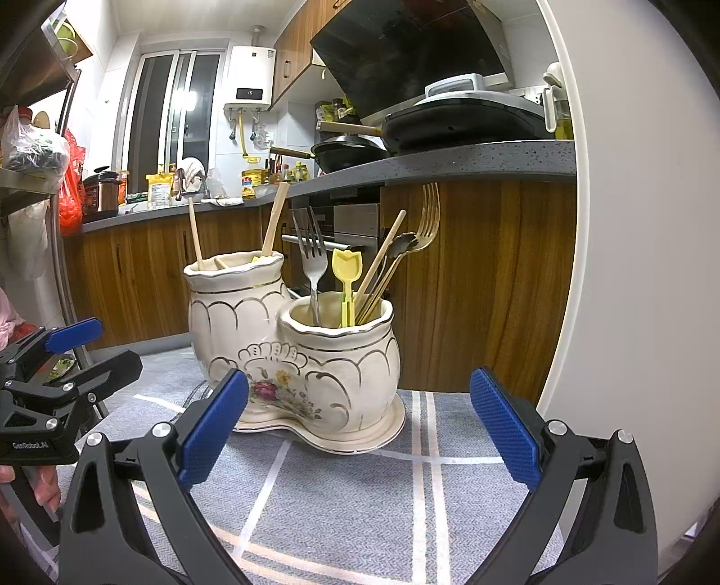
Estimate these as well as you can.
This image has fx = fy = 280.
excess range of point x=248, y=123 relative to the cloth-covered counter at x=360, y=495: 1487 mm
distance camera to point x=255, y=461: 188 mm
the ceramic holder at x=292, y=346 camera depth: 177 mm
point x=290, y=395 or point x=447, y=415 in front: Point x=290, y=395
